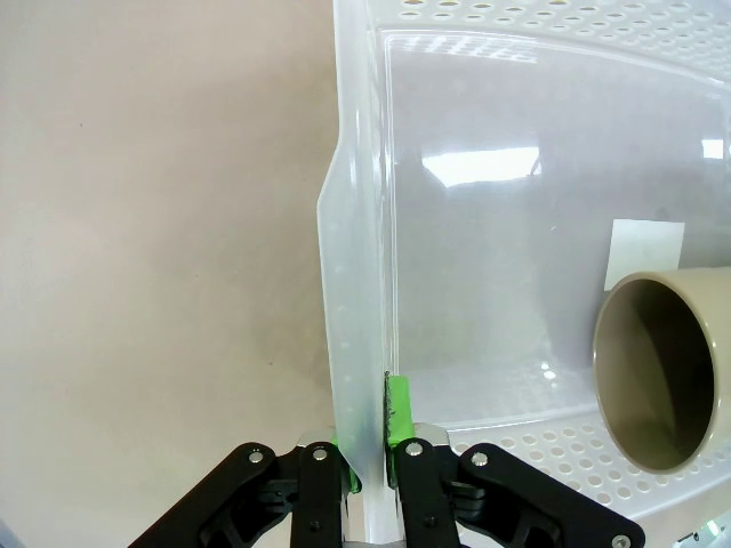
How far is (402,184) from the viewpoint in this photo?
0.508ft

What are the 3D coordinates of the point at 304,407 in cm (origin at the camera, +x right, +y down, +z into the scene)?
(-2.9, 6.1, 19.2)

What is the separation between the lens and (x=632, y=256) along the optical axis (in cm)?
16.5

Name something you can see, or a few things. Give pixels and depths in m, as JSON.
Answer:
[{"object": "white sticker", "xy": [647, 252], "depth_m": 0.164}]

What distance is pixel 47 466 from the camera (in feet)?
0.704

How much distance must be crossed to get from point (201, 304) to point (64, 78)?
12.5 cm

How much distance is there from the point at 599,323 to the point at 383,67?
14.6cm

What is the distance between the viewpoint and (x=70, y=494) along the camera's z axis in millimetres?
224

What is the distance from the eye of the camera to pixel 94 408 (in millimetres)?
195

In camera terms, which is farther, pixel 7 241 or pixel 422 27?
pixel 7 241

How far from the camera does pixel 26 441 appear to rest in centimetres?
20.7

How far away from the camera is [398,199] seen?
157 mm

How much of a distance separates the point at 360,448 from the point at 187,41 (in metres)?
0.158

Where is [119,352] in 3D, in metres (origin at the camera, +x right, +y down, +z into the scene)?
(-0.124, 0.036, 0.182)

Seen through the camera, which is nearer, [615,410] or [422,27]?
[422,27]

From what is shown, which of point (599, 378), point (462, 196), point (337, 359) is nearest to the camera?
point (337, 359)

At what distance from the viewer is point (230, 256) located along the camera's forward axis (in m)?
0.166

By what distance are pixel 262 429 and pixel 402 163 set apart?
14.4 cm
